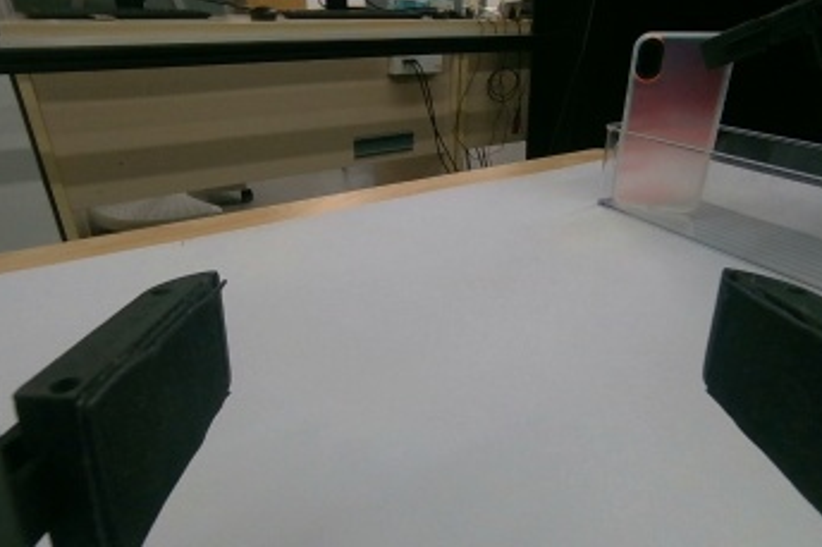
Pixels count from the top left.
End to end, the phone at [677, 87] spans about 14.1 centimetres.
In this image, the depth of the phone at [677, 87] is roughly 42.2 centimetres.
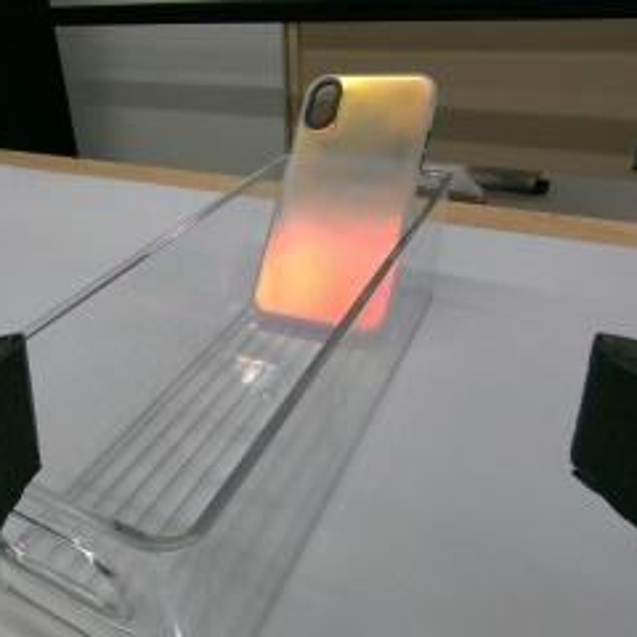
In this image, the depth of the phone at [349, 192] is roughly 30.9 centimetres.
